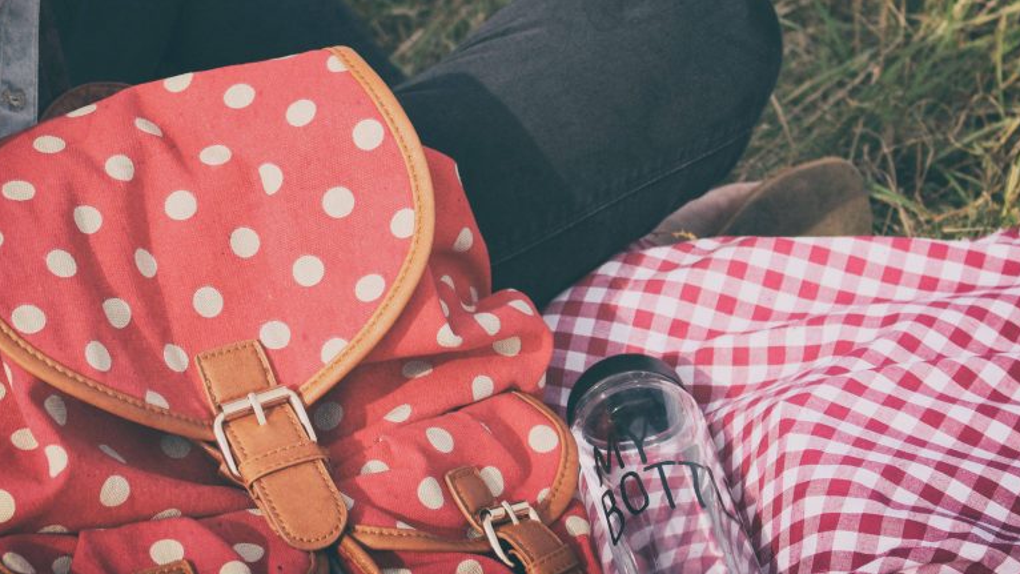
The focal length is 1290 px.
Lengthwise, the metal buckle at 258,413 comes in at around 4.6cm.
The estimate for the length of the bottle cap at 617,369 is 5.7cm.
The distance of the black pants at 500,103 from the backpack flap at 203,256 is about 23.5cm.
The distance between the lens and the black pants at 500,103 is 82.2cm.
